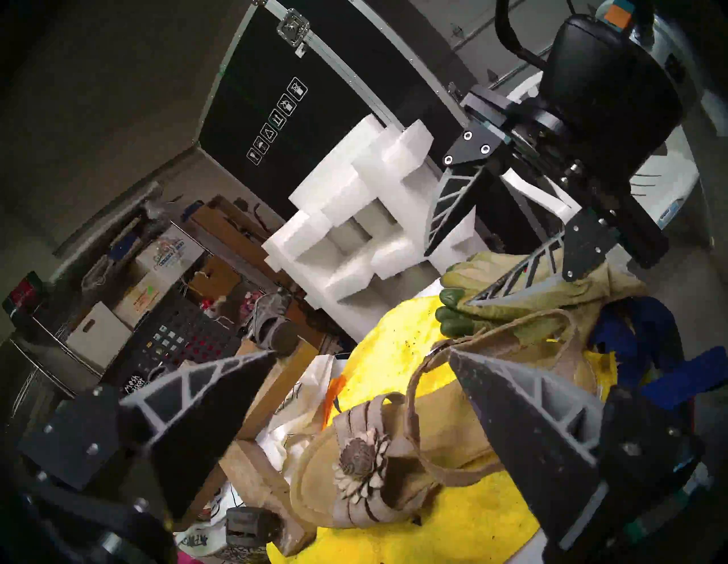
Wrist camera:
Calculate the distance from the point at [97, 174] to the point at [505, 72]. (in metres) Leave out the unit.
3.671
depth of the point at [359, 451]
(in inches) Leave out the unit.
7.7
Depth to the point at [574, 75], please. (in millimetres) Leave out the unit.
83
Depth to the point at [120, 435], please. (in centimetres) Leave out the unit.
4.6
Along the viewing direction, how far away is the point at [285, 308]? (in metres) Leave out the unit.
1.870
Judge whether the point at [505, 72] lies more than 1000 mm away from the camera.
Yes
